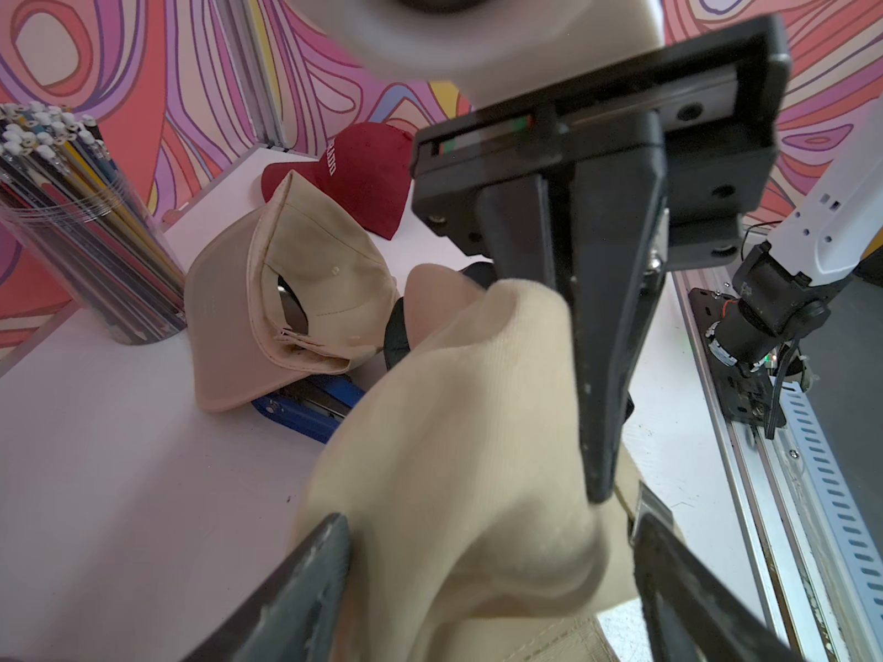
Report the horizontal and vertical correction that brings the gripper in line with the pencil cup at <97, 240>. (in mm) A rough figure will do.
Roughly 320 mm to the left and 9 mm up.

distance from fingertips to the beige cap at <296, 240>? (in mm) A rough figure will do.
About 375 mm from the beige cap at <296, 240>.

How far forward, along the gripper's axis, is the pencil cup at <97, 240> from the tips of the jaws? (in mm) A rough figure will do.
Roughly 238 mm ahead of the tips.

